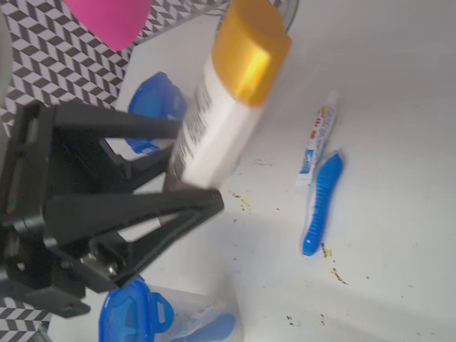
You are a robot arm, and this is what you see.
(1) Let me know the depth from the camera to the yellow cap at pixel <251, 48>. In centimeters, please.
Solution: 9.9 centimeters
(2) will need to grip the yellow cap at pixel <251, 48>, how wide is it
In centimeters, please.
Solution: 2.4 centimeters
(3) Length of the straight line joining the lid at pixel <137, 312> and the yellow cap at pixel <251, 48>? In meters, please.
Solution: 0.226 meters
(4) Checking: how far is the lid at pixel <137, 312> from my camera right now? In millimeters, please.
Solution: 269 millimeters
